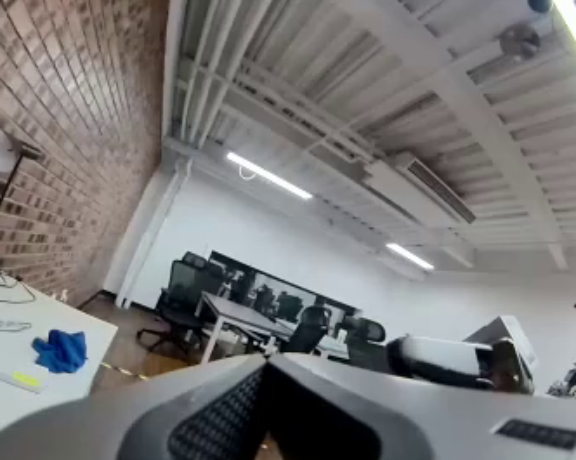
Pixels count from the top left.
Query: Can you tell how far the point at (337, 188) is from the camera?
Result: 3.731 m.
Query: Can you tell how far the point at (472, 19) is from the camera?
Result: 1.178 m.
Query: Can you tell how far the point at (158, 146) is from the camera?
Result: 3.180 m.
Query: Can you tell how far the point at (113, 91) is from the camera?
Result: 1.173 m.
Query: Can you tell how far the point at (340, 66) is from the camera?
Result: 1.970 m.
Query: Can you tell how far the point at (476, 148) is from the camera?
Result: 2.161 m.
